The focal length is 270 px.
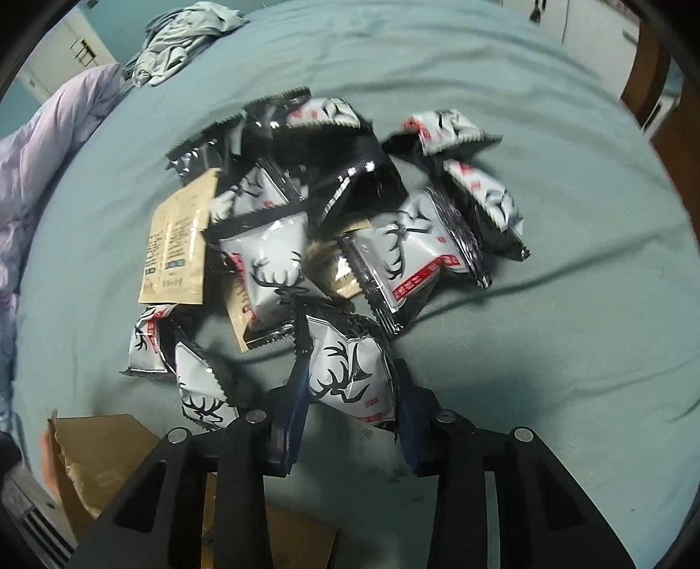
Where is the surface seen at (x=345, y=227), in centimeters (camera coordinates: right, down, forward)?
(-0.2, -3.4, 13.0)

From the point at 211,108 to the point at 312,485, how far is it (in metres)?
0.325

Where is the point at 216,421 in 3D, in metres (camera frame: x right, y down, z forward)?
(-0.061, 0.057, 0.104)

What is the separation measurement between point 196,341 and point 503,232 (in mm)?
167

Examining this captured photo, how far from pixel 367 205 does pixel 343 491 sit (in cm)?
14.5

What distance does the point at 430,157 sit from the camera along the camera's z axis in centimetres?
11.3

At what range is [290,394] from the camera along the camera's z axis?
0.288ft

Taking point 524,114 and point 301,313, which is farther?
point 524,114

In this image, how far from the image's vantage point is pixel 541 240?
4.78 inches

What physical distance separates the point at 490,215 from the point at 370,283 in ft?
0.196

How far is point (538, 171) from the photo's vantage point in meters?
0.133

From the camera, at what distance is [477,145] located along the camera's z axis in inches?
4.41

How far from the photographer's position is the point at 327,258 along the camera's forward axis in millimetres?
131

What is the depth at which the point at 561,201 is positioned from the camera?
0.125 m

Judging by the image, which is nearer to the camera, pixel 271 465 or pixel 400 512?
pixel 271 465

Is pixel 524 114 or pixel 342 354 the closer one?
pixel 342 354

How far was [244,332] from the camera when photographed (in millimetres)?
132

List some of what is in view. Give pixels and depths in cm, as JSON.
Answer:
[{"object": "flat tan sachet", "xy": [177, 245], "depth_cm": 12.5}]
